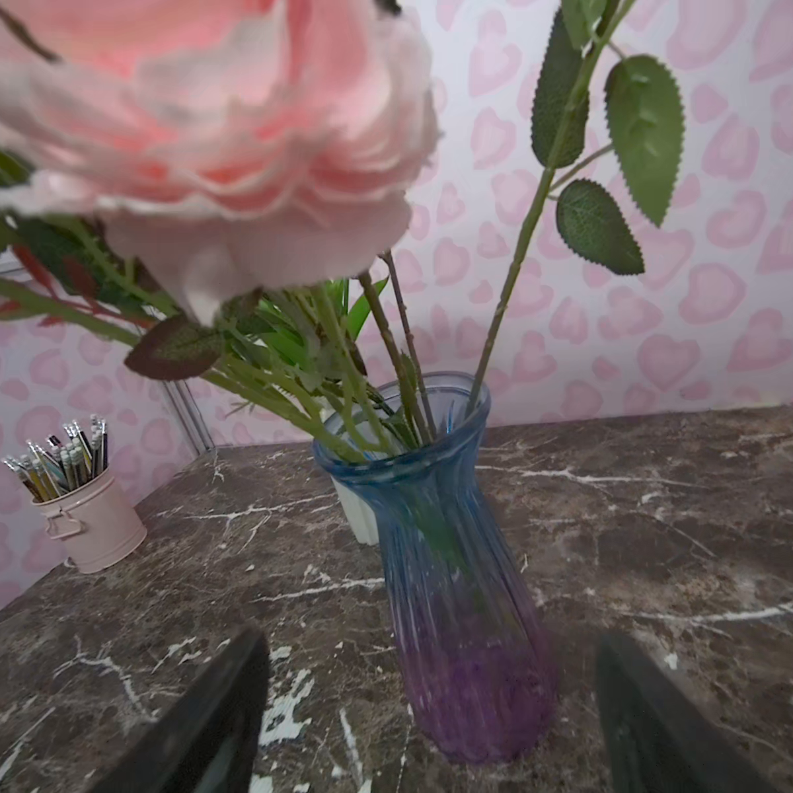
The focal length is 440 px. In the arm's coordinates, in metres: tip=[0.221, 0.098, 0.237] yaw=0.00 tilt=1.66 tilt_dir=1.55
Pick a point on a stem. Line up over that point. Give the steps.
Stem: pixel (610, 28)
Where the gripper would land: (429, 651)
Gap right in the image ≈ 0.092 m
Gap up in the image ≈ 0.105 m
Image right, in the arm's axes = (cos(yaw), sin(yaw)) = (cos(0.00), sin(0.00)) = (1.000, 0.000)
Image up, in the arm's axes = (-sin(yaw), cos(yaw)) = (0.000, 1.000)
Move = gap right · image right + gap up · image up = 0.092 · (1.000, 0.000) + 0.105 · (0.000, 1.000) = (0.092, 0.105) m
New position = tip + move = (0.221, 0.098) + (0.092, 0.105) = (0.313, 0.203) m
Distance to move = √(0.092² + 0.105²) = 0.140 m
Lined up before moving (within 0.02 m)? 0.140 ≥ 0.02, so no
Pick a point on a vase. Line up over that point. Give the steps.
Vase: pixel (473, 645)
Where the gripper would land: (429, 651)
Gap right in the image ≈ -0.012 m (measured parallel to the ground, though from here the point appears right of the landing spot)
Gap up in the image ≈ 0.114 m
Image right, in the arm's axes = (cos(yaw), sin(yaw)) = (cos(0.00), sin(0.00)) = (1.000, 0.000)
Image up, in the arm's axes = (-sin(yaw), cos(yaw)) = (0.000, 1.000)
Move = gap right · image right + gap up · image up = -0.012 · (1.000, 0.000) + 0.114 · (0.000, 1.000) = (-0.012, 0.114) m
New position = tip + move = (0.221, 0.098) + (-0.012, 0.114) = (0.209, 0.212) m
Distance to move = √((-0.012)² + 0.114²) = 0.115 m
Lined up before moving (within 0.02 m)? 0.115 ≥ 0.02, so no
